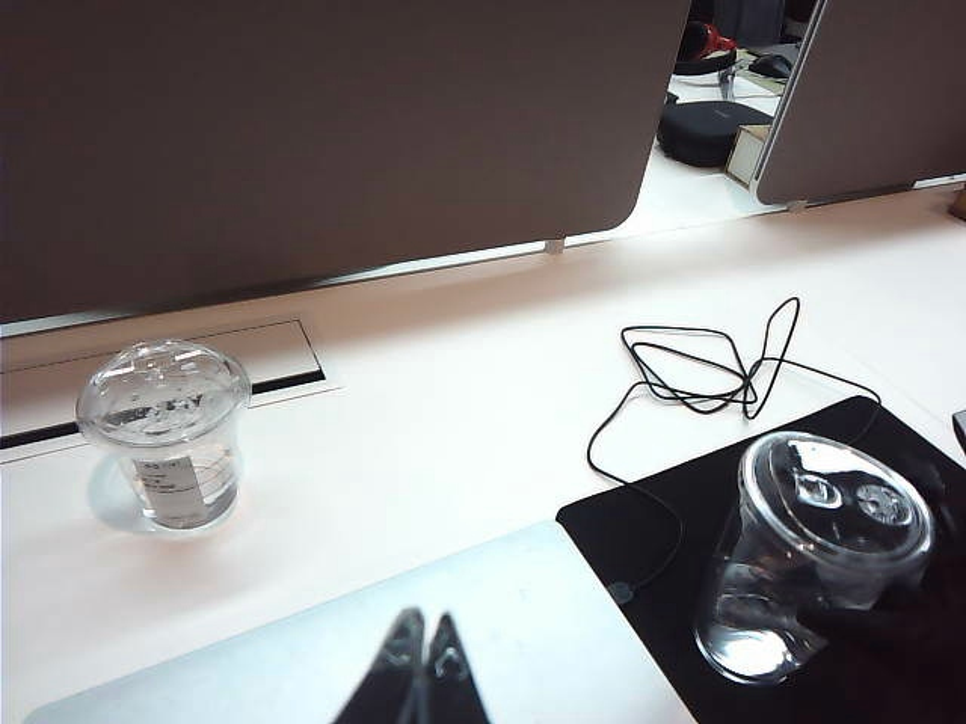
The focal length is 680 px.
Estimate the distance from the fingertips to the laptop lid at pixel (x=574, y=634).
355mm.
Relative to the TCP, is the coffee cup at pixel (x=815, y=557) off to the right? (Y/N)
Y.
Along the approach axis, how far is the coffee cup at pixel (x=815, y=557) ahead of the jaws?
179mm.
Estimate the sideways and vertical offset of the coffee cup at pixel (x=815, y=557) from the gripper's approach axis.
159mm to the right / 160mm down.
